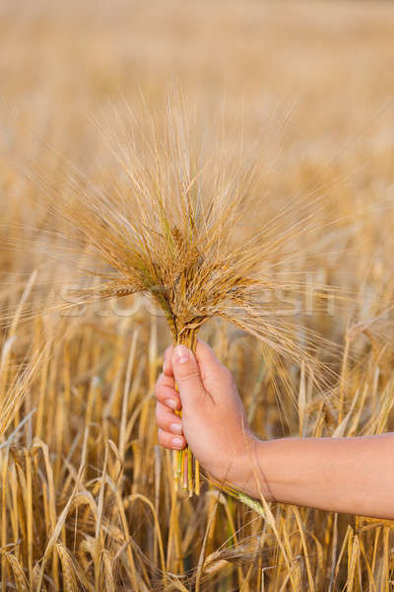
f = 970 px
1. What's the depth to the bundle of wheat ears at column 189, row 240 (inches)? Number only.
35.0
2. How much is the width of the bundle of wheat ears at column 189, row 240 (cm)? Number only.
28.0
